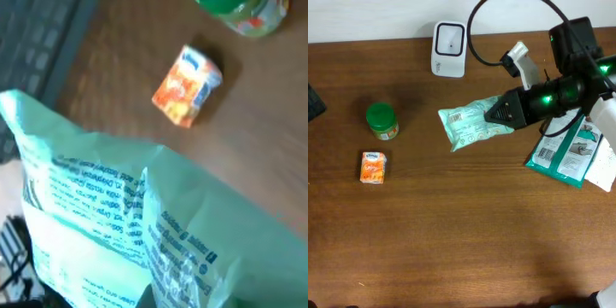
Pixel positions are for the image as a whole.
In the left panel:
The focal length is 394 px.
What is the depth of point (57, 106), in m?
0.631
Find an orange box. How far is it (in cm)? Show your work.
Location: (189, 82)
Endpoints: (166, 115), (207, 57)
Size in the image = sqrt((207 - 166)^2 + (115 - 57)^2) = 71 px
Actual size: about 7.7 cm
Distance from the camera = focal length * actual size / size in the image = 394 * 7.7 / 71 = 42.7 cm
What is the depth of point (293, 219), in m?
0.359
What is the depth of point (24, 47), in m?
0.550
